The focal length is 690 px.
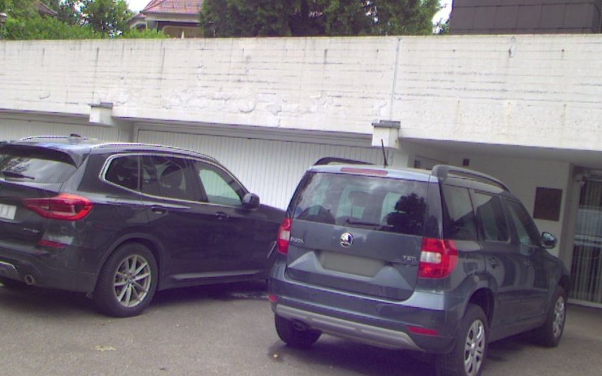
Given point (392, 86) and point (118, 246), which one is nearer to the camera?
point (118, 246)

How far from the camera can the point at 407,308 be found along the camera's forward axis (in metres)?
4.98

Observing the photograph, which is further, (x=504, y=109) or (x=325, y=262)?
(x=504, y=109)

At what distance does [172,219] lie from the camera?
6967mm

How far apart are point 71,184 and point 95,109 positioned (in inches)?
236

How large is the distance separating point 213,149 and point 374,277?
6.84 metres

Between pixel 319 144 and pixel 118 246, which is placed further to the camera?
pixel 319 144

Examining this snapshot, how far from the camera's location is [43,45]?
13039mm

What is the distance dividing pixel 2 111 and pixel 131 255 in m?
8.63

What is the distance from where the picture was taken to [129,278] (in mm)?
6626

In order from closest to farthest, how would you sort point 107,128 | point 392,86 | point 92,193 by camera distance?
point 92,193, point 392,86, point 107,128

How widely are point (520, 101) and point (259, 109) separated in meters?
3.85

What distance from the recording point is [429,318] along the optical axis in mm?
4926

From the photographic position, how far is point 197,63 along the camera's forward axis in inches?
439

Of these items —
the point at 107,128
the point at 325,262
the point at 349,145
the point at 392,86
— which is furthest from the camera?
the point at 107,128

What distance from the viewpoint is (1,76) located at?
44.7 feet

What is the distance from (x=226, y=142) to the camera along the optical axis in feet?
37.8

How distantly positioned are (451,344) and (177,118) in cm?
733

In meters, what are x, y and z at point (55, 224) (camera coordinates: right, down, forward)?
(-2.16, 0.31, 6.06)

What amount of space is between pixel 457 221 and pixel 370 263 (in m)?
0.71

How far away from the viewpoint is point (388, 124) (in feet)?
30.8

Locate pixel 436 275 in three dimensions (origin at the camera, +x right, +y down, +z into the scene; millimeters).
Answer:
(989, 617, 5076)

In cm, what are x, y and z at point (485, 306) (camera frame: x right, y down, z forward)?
(152, 94, 571)
